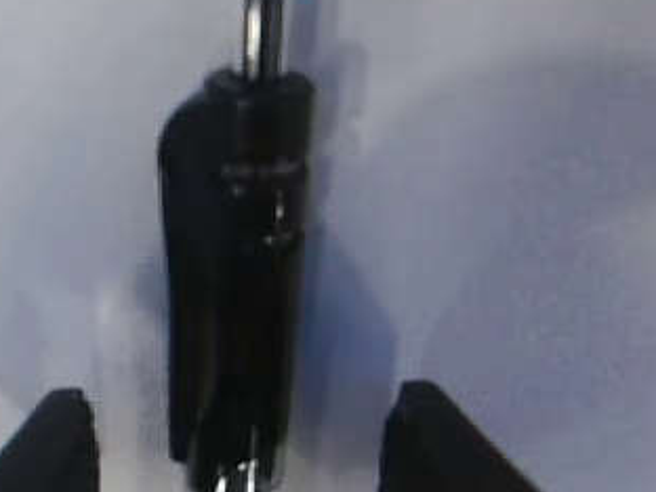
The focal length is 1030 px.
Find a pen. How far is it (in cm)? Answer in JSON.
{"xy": [234, 144], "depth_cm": 10.4}
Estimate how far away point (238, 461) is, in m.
0.118
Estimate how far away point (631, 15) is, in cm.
10.5
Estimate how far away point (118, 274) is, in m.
0.121
